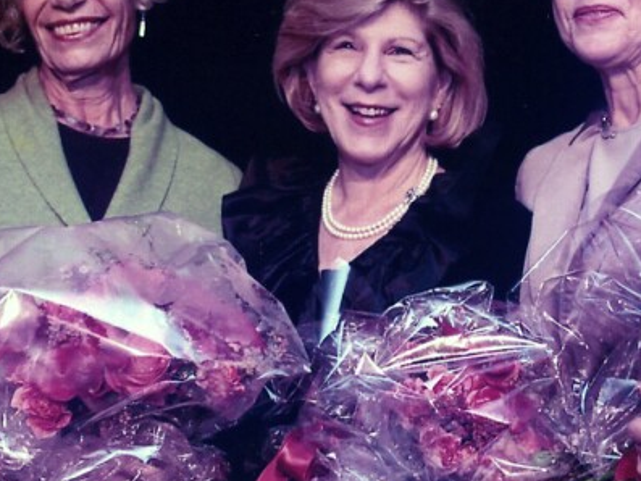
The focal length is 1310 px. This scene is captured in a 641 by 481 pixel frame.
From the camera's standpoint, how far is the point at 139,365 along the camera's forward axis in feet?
6.76

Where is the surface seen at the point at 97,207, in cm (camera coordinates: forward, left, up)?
(229, 39, 6)

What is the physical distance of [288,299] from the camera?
7.49ft

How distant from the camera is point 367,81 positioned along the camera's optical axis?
2307 millimetres

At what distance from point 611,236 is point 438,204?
295 mm

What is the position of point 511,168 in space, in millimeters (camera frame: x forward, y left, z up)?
(2329, -333, 126)

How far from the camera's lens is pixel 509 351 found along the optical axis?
216 centimetres

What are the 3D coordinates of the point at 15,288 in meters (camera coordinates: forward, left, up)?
(2.12, 0.50, -0.08)

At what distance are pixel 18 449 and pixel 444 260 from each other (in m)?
0.79

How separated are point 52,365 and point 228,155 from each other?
525 millimetres

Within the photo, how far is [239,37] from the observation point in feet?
7.74

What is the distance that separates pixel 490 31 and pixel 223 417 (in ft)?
2.71

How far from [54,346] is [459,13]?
92 cm

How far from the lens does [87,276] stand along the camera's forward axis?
212 centimetres

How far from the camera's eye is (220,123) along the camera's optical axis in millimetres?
2351

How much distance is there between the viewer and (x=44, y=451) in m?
2.10

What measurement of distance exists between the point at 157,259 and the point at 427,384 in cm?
49

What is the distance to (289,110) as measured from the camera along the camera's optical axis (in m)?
2.35
